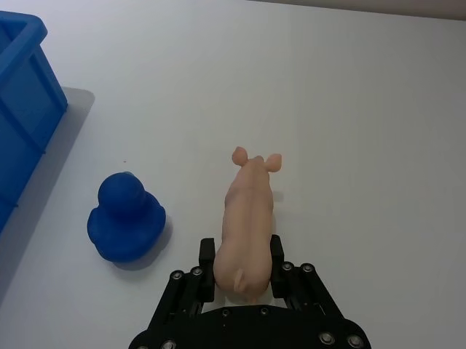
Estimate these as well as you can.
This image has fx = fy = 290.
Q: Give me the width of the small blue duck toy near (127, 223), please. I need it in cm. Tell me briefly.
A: Somewhere near 4.3 cm.
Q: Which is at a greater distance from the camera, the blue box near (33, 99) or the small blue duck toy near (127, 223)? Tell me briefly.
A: the blue box
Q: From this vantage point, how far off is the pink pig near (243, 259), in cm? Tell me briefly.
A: Roughly 14.7 cm.
